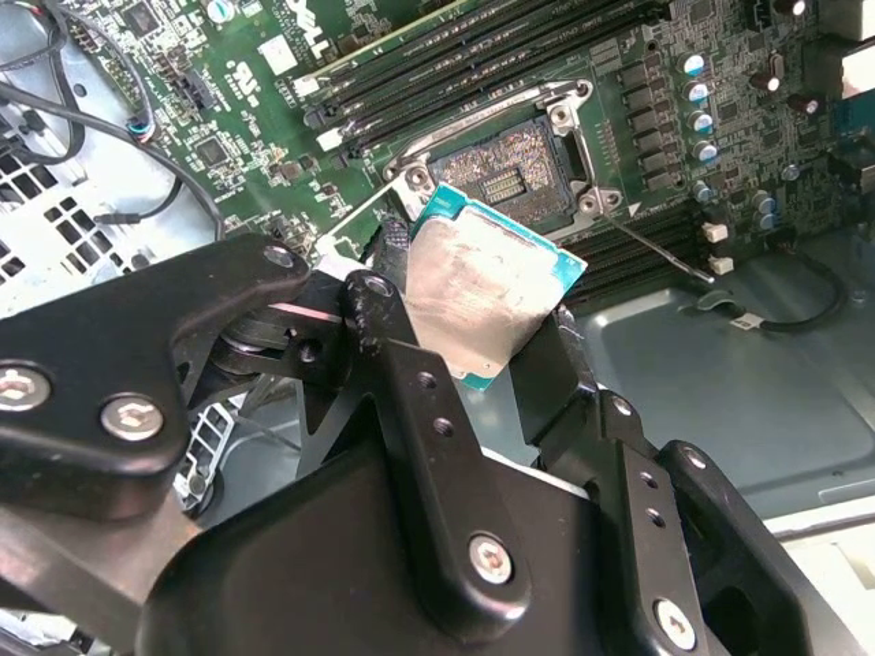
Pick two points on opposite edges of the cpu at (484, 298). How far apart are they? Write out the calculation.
Physical size ≈ 4.0 cm
Edge pixels: (407, 255), (536, 328)
Size in pixels = √((536 − 407)² + (328 − 255)²) = 148 px
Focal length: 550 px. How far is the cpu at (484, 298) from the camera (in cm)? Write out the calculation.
Depth = focal length × physical size ÷ size in pixels = 550 × 4.0 ÷ 148 = 14.9 cm
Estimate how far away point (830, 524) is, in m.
0.174
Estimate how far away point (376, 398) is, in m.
0.087
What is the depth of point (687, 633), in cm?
6.7
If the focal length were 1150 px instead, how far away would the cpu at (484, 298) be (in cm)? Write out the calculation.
Depth = focal length × physical size ÷ size in pixels = 1150 × 4.0 ÷ 148 = 31.1 cm
